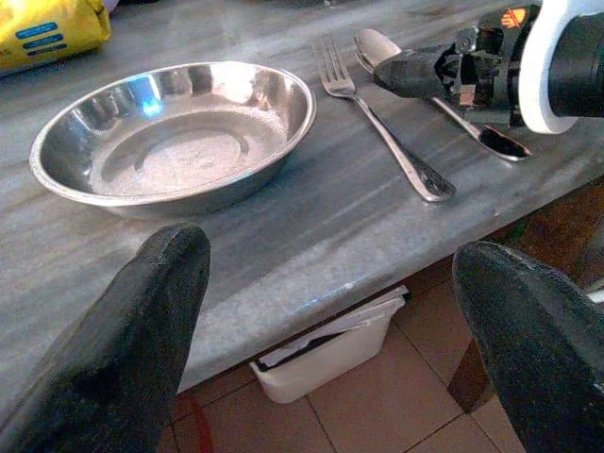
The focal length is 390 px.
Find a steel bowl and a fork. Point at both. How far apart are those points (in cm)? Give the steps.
Steel bowl: pixel (175, 141), depth ≈ 25.6 cm
Fork: pixel (427, 181), depth ≈ 21.1 cm
Offset across the image ≈ 15.7 cm
Depth offset = 25.6 - 21.1 = 4.5 cm
Total distance = sqrt(offset across the image^2 + depth offset^2) = sqrt(15.7^2 + 4.5^2) = 16.3 cm
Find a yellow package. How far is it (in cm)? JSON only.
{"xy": [42, 32], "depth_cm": 34.3}
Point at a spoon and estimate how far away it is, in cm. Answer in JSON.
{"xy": [376, 47], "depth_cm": 33.0}
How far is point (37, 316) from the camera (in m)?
0.171
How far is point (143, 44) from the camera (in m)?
0.413
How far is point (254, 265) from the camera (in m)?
0.183
